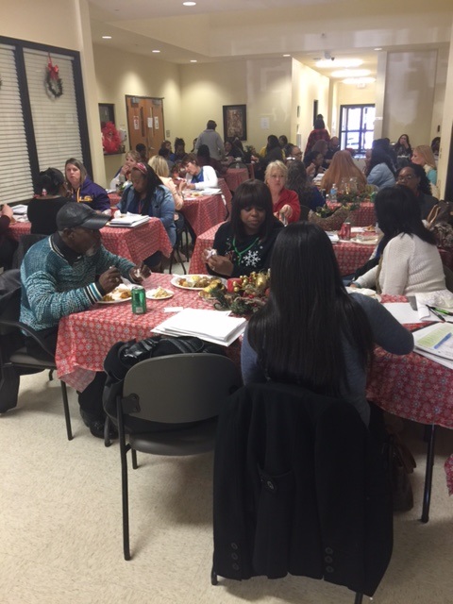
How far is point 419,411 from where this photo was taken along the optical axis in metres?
1.80

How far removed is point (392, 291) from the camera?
8.10 ft

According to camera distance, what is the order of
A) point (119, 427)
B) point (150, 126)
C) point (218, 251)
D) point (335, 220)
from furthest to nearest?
1. point (150, 126)
2. point (335, 220)
3. point (218, 251)
4. point (119, 427)

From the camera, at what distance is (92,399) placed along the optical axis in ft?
8.39

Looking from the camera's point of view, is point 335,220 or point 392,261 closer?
point 392,261

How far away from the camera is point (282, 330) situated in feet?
4.75

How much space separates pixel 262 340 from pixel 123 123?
8.63 m

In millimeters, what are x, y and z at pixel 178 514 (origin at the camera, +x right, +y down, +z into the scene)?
(-200, 892, 2072)

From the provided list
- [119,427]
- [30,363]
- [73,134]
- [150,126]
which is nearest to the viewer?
[119,427]

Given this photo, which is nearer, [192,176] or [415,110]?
[192,176]

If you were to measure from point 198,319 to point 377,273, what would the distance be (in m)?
1.11

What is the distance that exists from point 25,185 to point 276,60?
25.3ft

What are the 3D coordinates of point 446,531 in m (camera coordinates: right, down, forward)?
(0.86, 0.89, 1.92)

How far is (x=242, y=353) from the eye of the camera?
5.32 feet

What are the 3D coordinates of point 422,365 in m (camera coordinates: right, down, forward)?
(0.69, 0.22, 1.73)

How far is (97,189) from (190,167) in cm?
213

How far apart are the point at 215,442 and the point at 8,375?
156cm

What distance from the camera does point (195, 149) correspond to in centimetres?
996

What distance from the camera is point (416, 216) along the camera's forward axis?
2484 millimetres

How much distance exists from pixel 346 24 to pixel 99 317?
9.10m

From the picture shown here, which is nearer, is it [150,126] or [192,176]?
[192,176]

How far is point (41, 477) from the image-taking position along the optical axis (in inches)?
90.8

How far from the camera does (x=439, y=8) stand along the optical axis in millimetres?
8539
